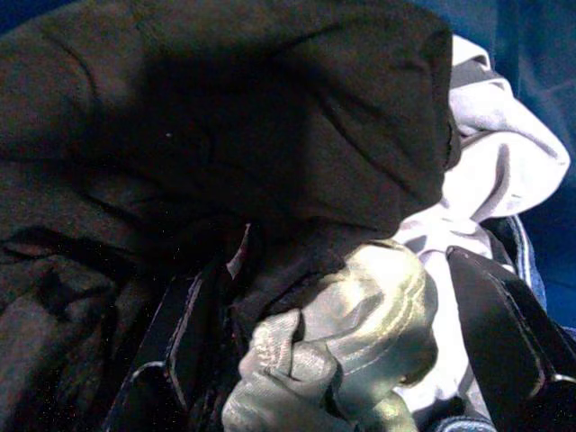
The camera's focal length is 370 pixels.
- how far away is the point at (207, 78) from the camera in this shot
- 3.0 in
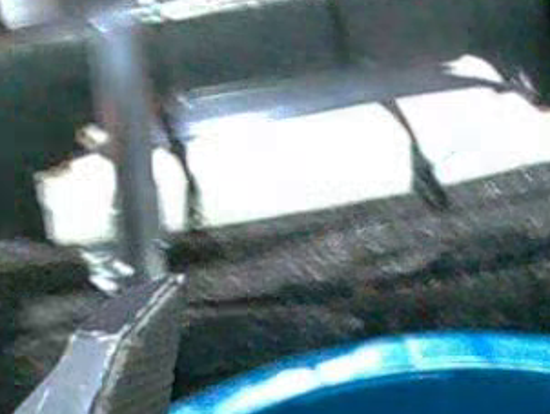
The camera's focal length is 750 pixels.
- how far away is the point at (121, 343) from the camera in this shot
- 3.4 in
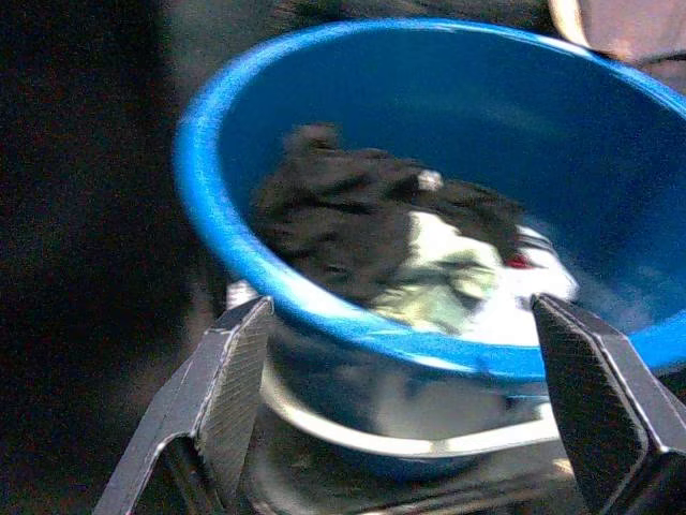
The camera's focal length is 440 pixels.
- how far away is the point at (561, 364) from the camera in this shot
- 3.6 in
